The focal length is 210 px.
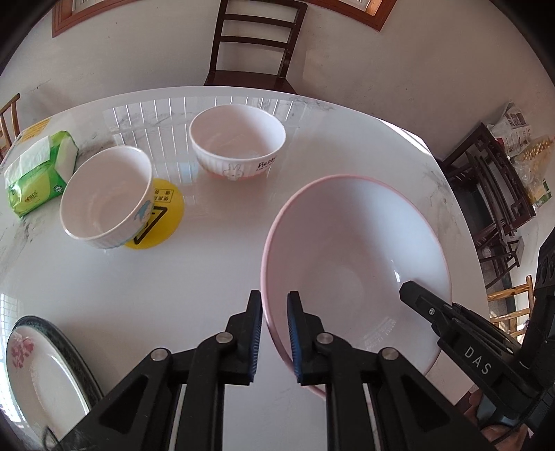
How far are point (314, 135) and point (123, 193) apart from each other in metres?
0.322

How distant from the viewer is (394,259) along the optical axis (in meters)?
0.167

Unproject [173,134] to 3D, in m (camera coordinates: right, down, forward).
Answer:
(-0.159, -0.166, 0.279)

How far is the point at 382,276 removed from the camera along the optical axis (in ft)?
0.565

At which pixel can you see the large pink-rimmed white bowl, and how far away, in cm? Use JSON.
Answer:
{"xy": [357, 264], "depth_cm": 17.4}

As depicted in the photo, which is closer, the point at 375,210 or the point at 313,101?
the point at 375,210

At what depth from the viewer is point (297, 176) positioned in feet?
0.963

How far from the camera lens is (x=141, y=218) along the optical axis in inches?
6.75

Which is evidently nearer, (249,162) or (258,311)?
(258,311)

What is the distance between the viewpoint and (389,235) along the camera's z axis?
0.165 meters

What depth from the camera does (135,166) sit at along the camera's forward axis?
7.51 inches

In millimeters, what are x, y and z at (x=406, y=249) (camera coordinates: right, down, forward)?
(115, 9, 159)

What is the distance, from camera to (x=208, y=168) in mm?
223

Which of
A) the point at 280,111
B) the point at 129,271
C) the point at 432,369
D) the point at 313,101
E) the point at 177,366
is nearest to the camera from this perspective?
the point at 177,366

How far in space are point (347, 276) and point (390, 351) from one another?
0.113 m

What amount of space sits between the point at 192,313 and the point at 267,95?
0.432m

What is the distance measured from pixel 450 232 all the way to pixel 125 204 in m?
0.589

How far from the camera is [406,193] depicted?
351mm
